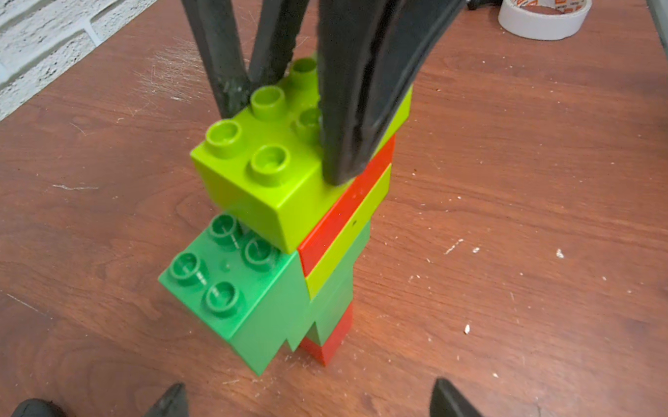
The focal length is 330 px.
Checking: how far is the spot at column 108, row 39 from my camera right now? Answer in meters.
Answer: 0.481 m
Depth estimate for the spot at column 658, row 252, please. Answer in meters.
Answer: 0.238 m
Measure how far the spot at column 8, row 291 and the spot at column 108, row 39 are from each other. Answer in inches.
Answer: 15.4 in
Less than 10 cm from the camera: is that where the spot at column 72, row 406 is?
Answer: no
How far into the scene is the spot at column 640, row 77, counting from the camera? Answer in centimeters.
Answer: 34.8 cm
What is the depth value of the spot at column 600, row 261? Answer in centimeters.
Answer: 23.7 cm
